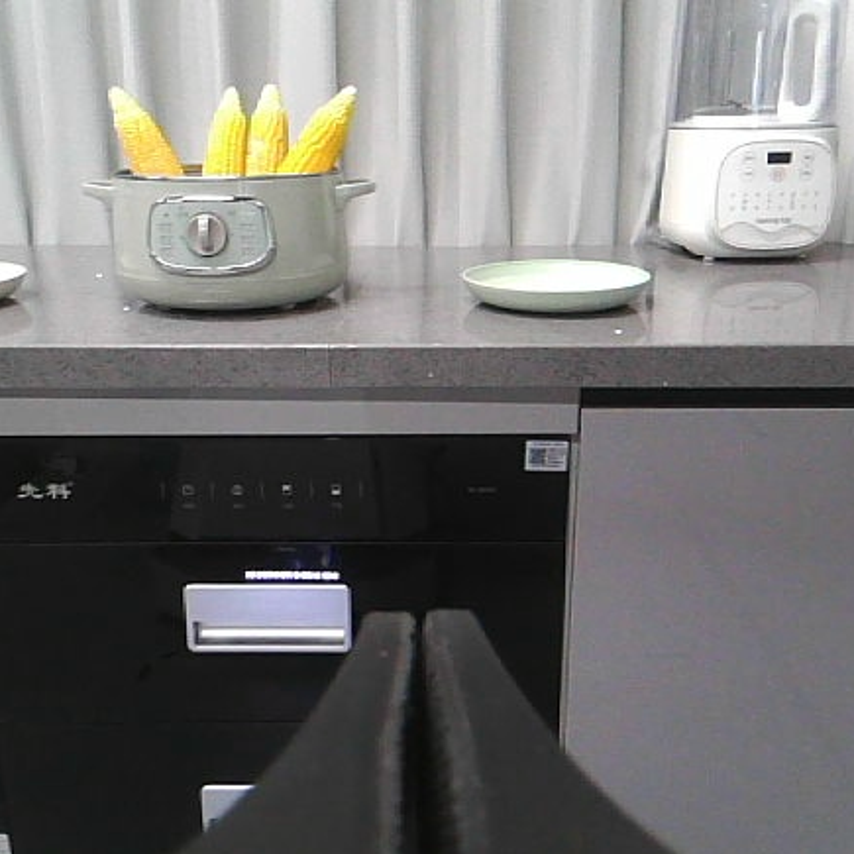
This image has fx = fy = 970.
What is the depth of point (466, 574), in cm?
94.5
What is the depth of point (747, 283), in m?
1.130
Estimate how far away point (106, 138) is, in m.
1.431
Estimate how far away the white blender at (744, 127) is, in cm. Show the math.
Actual size ≈ 19.9 cm
Edge pixels: (671, 124), (834, 131)
Apparent size = sqrt((834 - 671)^2 + (131 - 124)^2) = 163 px
Distance from the camera = focal length * actual size / apparent size = 970 * 19.9 / 163 = 118.4 cm
